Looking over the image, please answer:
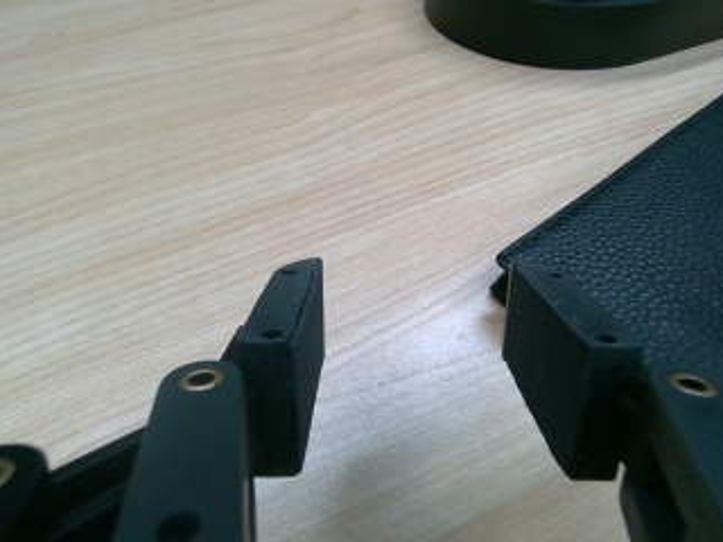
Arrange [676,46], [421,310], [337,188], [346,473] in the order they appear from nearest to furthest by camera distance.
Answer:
[346,473], [421,310], [337,188], [676,46]

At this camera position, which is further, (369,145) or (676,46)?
(676,46)

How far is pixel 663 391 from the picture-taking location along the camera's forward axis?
6.3 cm

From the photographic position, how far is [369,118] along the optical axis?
0.727ft

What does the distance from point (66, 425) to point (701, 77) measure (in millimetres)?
295

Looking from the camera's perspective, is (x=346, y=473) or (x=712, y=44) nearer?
(x=346, y=473)

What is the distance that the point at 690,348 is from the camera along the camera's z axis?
11.8cm

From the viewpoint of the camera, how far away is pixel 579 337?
71 millimetres

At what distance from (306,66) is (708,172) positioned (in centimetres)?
18.7

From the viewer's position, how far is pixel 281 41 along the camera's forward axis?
0.894 ft

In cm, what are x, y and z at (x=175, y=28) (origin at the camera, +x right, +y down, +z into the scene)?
(-11.0, -14.3, 28.9)

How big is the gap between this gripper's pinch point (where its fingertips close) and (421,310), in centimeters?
4.1

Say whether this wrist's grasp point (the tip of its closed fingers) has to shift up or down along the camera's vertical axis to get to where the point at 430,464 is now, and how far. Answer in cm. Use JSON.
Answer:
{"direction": "down", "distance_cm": 4.1}

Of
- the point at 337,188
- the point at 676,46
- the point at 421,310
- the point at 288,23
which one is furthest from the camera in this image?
the point at 288,23

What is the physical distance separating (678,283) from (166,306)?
0.156m

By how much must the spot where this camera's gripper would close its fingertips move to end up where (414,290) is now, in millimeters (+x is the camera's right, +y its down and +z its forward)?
(6, -1, 46)

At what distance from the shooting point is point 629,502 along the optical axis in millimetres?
65

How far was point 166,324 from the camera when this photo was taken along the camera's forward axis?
0.154 m

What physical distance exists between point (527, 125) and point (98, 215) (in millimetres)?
180

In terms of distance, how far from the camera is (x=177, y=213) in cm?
18.6

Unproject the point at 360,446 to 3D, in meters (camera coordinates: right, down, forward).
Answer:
(0.000, 0.046, 0.127)

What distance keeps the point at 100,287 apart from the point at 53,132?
106mm

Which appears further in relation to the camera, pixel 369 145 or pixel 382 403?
pixel 369 145

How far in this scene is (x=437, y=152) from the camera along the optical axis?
0.204 meters

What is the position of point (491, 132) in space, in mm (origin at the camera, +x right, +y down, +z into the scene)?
(56, -60, 211)

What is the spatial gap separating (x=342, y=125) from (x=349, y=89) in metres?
0.030

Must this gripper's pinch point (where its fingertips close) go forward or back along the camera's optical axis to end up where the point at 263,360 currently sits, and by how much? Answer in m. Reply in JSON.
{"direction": "back", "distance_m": 0.041}
